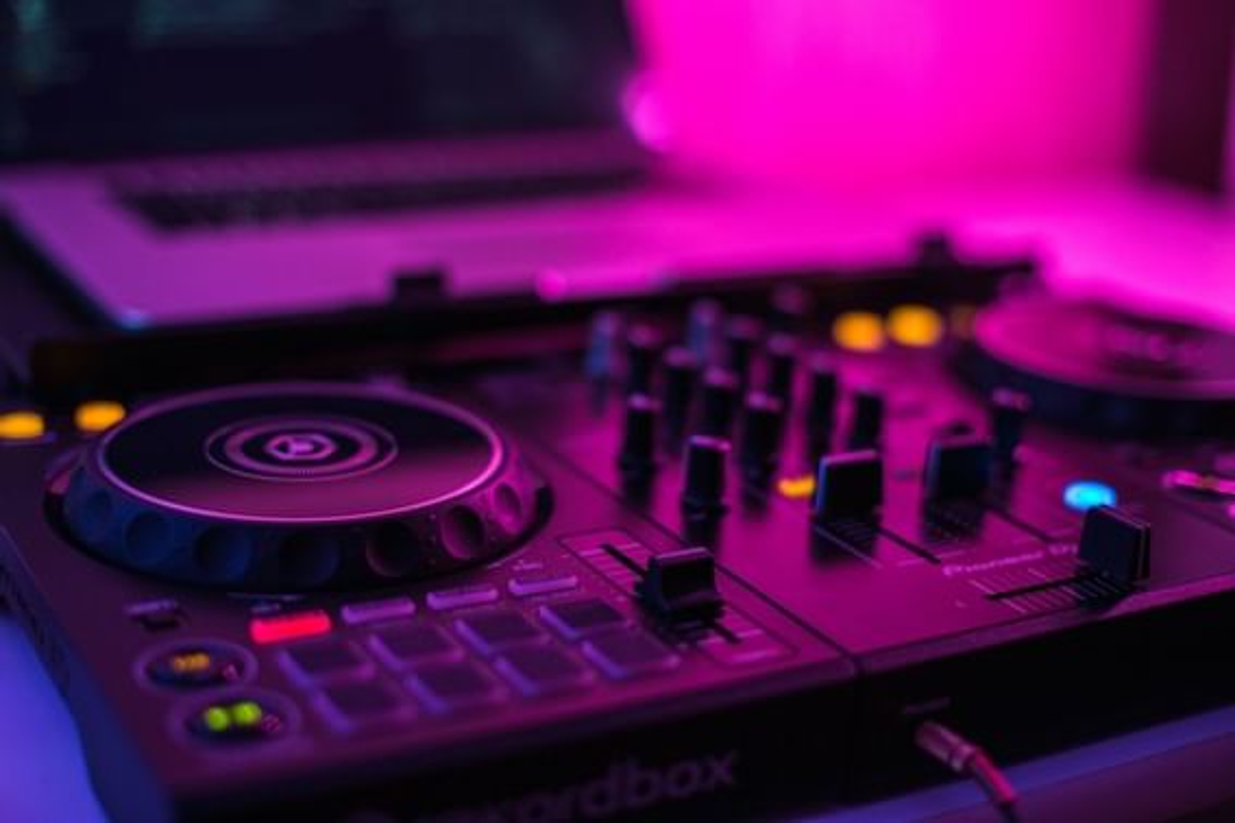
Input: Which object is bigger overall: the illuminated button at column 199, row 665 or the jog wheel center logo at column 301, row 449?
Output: the jog wheel center logo
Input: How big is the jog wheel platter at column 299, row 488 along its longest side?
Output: roughly 0.124 metres
